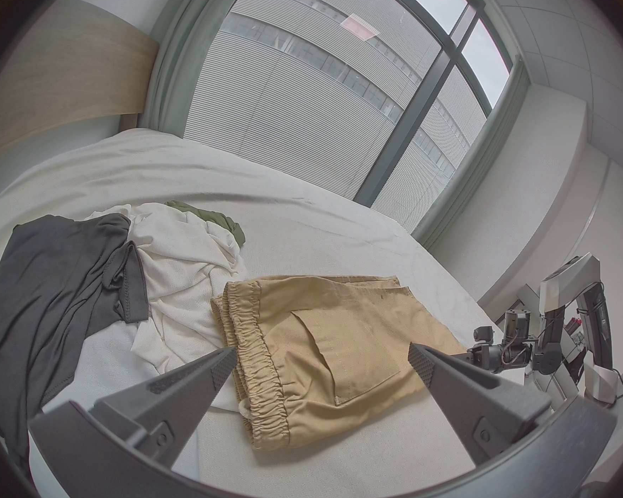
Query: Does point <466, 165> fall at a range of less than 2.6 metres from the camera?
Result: Yes
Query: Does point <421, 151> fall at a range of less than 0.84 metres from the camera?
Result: No
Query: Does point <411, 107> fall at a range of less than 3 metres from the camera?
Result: Yes
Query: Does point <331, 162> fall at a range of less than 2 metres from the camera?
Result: Yes
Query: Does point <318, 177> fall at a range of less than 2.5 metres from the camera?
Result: Yes
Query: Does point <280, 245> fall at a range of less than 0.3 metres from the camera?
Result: No
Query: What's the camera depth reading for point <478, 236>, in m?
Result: 1.46 metres
